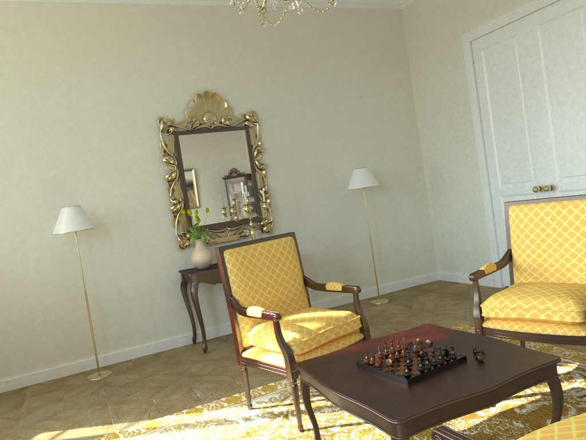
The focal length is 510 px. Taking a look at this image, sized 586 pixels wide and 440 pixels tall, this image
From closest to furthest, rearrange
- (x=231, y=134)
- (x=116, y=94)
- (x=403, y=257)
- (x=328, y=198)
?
(x=116, y=94), (x=231, y=134), (x=328, y=198), (x=403, y=257)

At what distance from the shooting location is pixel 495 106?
5360 millimetres

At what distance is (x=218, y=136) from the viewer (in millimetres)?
5370

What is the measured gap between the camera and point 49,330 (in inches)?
186

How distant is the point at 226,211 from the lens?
5395 mm

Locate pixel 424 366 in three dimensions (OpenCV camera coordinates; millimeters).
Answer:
(583, 649, 2253)

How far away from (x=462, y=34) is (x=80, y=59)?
4.01 metres

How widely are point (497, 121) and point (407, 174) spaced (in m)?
1.35

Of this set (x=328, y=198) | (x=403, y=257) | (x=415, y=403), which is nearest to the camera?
(x=415, y=403)

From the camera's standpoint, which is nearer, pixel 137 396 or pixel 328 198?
pixel 137 396

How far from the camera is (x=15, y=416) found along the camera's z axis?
12.7 feet

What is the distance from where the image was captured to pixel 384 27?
6.33 m

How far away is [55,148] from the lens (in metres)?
4.77

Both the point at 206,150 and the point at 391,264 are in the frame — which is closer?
the point at 206,150

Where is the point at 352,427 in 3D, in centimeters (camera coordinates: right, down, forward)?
(33, 117, 286)

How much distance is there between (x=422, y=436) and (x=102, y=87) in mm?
4194

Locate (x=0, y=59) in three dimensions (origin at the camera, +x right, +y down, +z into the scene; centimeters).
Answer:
(-265, -145, 460)

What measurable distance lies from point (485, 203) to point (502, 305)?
2879 millimetres

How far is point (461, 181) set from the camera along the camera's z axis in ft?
19.6

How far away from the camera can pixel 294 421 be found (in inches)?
120

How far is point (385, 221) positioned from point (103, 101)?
3476mm

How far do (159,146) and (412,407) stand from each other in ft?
13.1

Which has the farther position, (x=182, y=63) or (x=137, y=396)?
(x=182, y=63)
